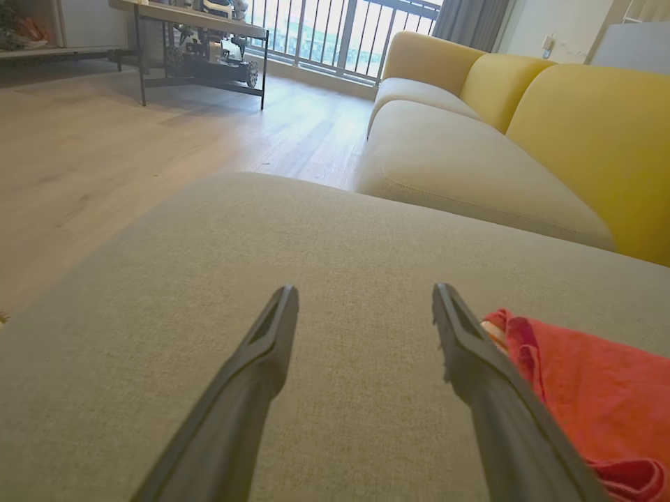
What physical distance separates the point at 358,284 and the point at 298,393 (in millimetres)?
115

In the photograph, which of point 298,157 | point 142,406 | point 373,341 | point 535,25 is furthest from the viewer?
point 535,25

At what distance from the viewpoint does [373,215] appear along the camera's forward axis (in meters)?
0.425

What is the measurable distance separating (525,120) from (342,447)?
1.593 m

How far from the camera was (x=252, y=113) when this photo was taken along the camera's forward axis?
2.212 m

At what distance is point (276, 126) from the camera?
81.68 inches

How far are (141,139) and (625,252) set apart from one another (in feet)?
5.664

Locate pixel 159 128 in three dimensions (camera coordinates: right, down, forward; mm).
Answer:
(-804, -563, 1646)

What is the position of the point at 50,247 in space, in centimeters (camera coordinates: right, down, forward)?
(-66.6, -0.9, 83.4)

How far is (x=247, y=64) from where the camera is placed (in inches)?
106.81

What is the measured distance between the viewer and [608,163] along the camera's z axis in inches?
32.39

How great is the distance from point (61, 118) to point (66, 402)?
70.60 inches

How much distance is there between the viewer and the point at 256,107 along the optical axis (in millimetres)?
2357

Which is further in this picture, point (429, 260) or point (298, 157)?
point (298, 157)

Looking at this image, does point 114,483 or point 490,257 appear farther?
point 490,257

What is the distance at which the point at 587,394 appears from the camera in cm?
18.5

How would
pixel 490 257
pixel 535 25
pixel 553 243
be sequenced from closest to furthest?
pixel 490 257 → pixel 553 243 → pixel 535 25

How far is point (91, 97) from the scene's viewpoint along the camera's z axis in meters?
1.842

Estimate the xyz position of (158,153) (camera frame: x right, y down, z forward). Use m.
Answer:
(-0.697, -0.388, 1.415)

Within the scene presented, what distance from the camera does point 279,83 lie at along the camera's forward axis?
3.333 meters

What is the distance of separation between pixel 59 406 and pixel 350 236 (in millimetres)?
264

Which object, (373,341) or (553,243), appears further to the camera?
(553,243)

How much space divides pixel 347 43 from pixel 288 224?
13.001 ft
